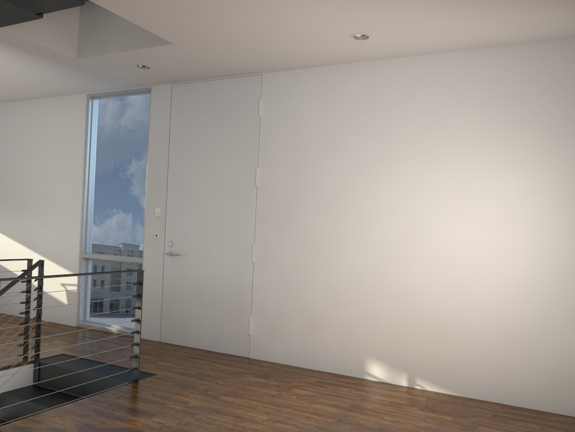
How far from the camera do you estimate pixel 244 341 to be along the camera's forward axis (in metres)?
3.99

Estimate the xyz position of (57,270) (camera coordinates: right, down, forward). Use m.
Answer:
(-2.22, 0.53, 5.00)

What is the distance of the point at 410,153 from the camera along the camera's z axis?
11.3 feet

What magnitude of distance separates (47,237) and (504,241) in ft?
13.6

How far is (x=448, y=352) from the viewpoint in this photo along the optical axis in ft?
10.8

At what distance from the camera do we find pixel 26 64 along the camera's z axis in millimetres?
4094

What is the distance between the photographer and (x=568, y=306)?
117 inches

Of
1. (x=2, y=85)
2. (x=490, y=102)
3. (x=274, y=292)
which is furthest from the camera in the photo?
(x=2, y=85)

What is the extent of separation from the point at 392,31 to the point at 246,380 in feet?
7.74

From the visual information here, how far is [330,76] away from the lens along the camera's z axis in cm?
375

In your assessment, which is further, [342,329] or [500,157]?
[342,329]

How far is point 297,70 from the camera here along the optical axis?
388cm

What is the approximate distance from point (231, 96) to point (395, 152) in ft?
4.71

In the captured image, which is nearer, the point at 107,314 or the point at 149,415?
the point at 149,415

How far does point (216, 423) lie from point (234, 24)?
2.24 metres

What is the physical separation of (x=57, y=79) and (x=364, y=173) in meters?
2.81

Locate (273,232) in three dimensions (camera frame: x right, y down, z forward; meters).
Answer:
(-0.10, 0.12, 3.91)

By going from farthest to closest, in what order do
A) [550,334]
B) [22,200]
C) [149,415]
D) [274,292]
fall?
[22,200]
[274,292]
[550,334]
[149,415]

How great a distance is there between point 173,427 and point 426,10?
251cm

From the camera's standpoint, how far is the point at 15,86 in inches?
189

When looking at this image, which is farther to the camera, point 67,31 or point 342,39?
point 67,31

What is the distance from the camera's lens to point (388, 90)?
355 cm

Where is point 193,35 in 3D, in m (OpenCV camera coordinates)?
(-0.59, -1.14, 3.30)
